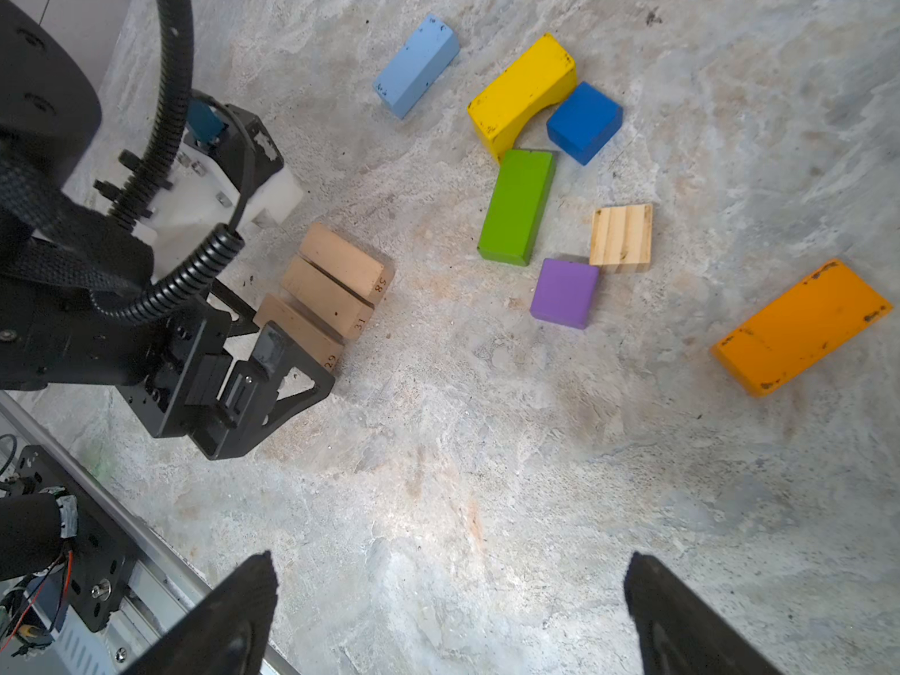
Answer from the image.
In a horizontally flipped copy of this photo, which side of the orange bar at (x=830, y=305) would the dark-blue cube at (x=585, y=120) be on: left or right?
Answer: Right.
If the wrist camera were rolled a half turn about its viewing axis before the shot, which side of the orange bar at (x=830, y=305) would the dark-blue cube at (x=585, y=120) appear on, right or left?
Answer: Right.
